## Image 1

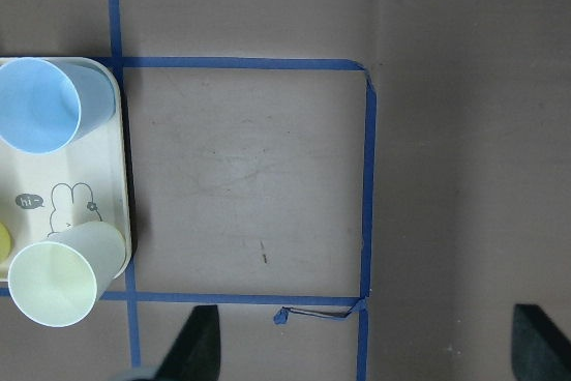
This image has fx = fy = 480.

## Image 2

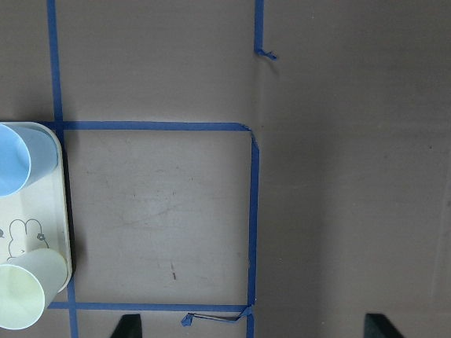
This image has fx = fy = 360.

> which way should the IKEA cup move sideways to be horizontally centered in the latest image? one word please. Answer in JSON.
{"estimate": "right"}
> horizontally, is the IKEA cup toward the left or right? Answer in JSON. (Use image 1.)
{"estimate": "left"}
